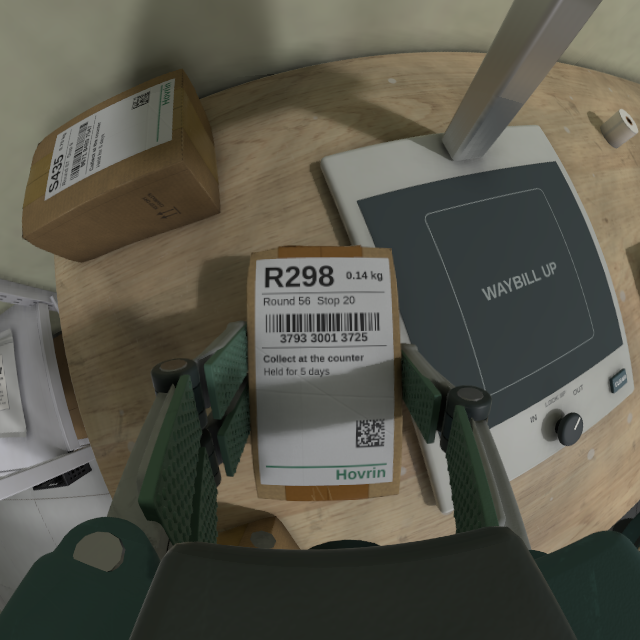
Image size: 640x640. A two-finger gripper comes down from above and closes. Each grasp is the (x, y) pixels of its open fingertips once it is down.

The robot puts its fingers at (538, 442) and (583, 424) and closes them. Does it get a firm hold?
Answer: Yes

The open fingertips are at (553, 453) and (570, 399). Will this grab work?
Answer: Yes

